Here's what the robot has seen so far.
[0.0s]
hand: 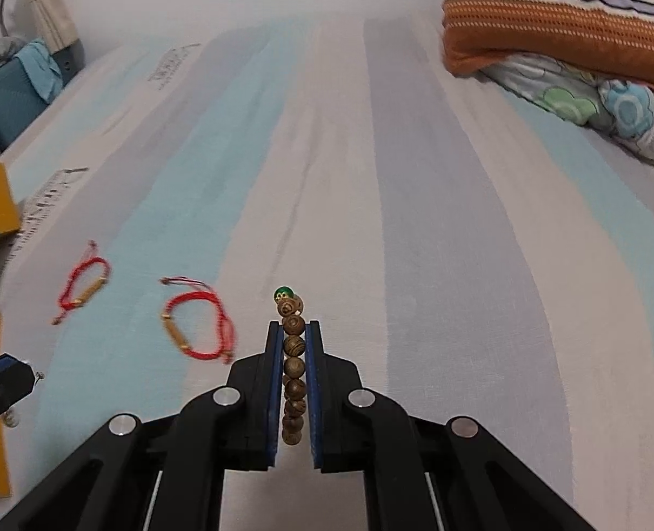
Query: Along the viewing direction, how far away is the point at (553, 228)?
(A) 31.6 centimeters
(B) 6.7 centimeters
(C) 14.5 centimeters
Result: (A)
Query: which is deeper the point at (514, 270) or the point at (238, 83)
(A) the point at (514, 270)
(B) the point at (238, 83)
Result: (B)
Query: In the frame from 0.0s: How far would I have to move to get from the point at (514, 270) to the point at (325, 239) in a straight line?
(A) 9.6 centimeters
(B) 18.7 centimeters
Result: (B)
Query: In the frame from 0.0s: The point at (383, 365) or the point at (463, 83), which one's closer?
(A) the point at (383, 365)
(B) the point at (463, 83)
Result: (A)
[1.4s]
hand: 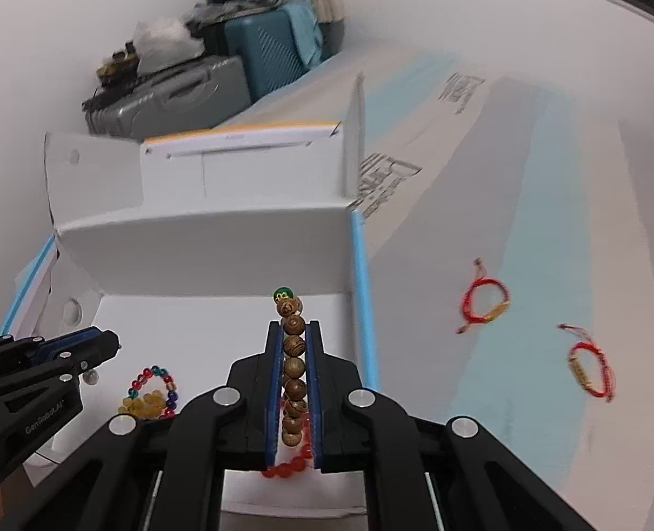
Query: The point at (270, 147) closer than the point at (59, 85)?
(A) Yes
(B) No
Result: (A)
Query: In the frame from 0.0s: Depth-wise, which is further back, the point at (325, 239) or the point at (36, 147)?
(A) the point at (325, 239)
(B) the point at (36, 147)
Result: (B)
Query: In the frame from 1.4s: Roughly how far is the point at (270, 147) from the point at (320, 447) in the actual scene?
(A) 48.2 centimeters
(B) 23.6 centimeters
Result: (A)
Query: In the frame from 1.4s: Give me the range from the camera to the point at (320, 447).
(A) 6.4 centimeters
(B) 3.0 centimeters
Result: (A)
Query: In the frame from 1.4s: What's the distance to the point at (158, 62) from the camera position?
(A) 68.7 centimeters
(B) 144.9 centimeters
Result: (A)
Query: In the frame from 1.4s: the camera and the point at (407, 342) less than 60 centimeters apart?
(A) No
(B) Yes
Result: (B)
